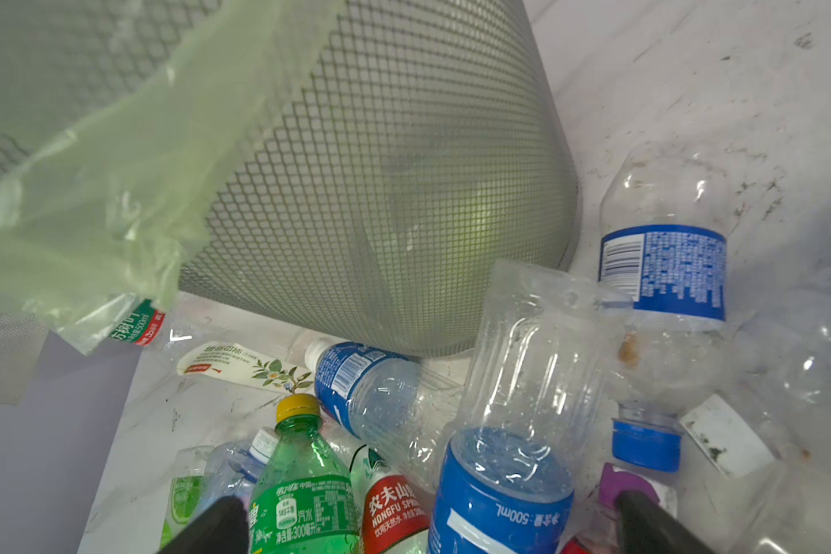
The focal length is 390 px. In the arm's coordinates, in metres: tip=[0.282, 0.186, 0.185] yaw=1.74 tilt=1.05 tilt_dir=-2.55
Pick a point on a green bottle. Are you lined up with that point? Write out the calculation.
Green bottle: pixel (306, 513)
Spot straight below the gripper: (575, 498)
Gap right in the picture ≈ -0.140 m
Gap up in the picture ≈ -0.007 m
Picture right, in the arm's axes = (cos(yaw), sin(yaw)) = (cos(1.74), sin(1.74)) = (-0.168, 0.986)
Picture up, in the arm's axes = (-sin(yaw), cos(yaw)) = (-0.986, -0.168)
Move = gap right × picture right + gap up × picture up = -0.140 × (-0.168, 0.986) + (-0.007) × (-0.986, -0.168) = (0.030, -0.137) m
Target = tip + move = (0.282, 0.186) + (0.030, -0.137) = (0.312, 0.049) m
Distance to move = √(0.030² + (-0.137)²) = 0.140 m
Lined up (within 0.02 m)? 0.140 ≥ 0.02, so no
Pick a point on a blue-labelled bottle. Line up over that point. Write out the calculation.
Blue-labelled bottle: pixel (503, 524)
Spot straight below the gripper: (575, 498)
Gap right in the picture ≈ -0.026 m
Gap up in the picture ≈ -0.010 m
Picture right, in the arm's axes = (cos(yaw), sin(yaw)) = (cos(1.74), sin(1.74)) = (-0.168, 0.986)
Picture up, in the arm's axes = (-sin(yaw), cos(yaw)) = (-0.986, -0.168)
Move = gap right × picture right + gap up × picture up = -0.026 × (-0.168, 0.986) + (-0.010) × (-0.986, -0.168) = (0.014, -0.024) m
Target = tip + move = (0.282, 0.186) + (0.014, -0.024) = (0.296, 0.162) m
Distance to move = √(0.014² + (-0.024)²) = 0.028 m
Already lined up (within 0.02 m)? 0.028 ≥ 0.02, so no
